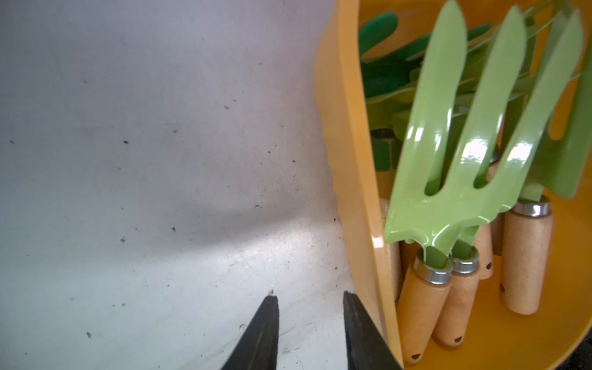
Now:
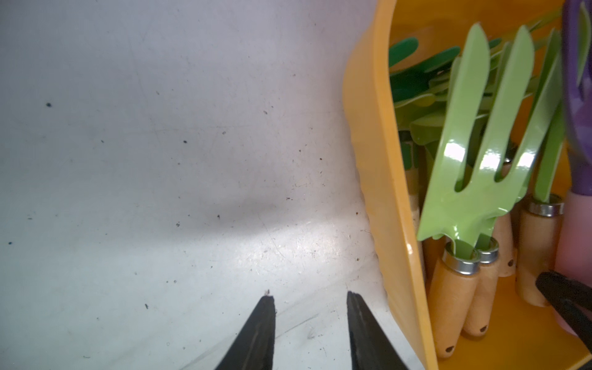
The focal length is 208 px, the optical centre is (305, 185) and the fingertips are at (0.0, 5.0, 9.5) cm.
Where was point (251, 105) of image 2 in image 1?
[208, 98]
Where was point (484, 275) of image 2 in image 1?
[459, 285]
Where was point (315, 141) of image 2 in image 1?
[286, 141]
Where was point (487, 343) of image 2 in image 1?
[462, 352]
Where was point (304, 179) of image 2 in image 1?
[275, 184]
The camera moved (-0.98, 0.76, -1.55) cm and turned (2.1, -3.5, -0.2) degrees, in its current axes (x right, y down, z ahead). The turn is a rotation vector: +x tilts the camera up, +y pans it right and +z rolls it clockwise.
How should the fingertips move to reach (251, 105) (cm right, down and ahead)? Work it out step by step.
Match in image 1: (208, 98)
Lens distortion: small
Without the rotation = (208, 98) rotated by (-2.1, 3.5, 0.2) degrees = (225, 109)
Shift in x = 225 − 251 = -26 px
Pixels from centre = 225 − 305 = -80 px
Depth = (focal length × move right − pixels from centre × move ahead) ÷ shift = (208 × (-0.98) − (-80) × (-1.55)) ÷ (-26) = (-203.84 − 124) ÷ (-26) = -327.84 ÷ (-26) = 12.6 cm
Right of the camera ≈ -3.3 cm
Down from the camera ≈ -4.6 cm
Offset = (right, down, depth) − fingertips = (-3.3, -4.6, 12.6) − (0.0, 5.0, 9.5) = (-3.3, -9.6, 3.1) cm
Between the fingers? no
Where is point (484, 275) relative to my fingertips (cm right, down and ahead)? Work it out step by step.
Match in image 1: (459, 285)
Lens distortion: small
Without the rotation = (459, 285) rotated by (-2.1, 3.5, 0.2) degrees = (483, 300)
Shift in y = 300 − 275 = 25 px
Pixels from centre = 300 − 185 = 115 px
Depth = (focal length × move down − pixels from centre × move ahead) ÷ shift = (208 × 0.76 − 115 × (-1.55)) ÷ 25 = (158.08 − (-178.25)) ÷ 25 = 336.33 ÷ 25 = 13.5 cm
Right of the camera ≈ 11.7 cm
Down from the camera ≈ 5.4 cm
Offset = (right, down, depth) − fingertips = (11.7, 5.4, 13.5) − (0.0, 5.0, 9.5) = (11.7, 0.4, 4.0) cm
Between the fingers? no
